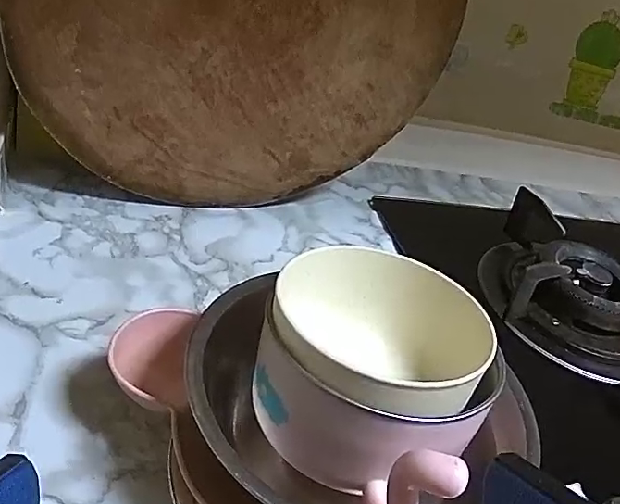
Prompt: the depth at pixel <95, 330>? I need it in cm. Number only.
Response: 44.9

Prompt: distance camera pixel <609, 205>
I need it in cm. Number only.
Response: 86.8

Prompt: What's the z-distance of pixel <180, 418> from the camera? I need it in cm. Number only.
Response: 33.0

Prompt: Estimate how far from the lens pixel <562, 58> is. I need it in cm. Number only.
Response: 77.4

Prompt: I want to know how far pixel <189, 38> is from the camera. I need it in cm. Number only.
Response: 51.4

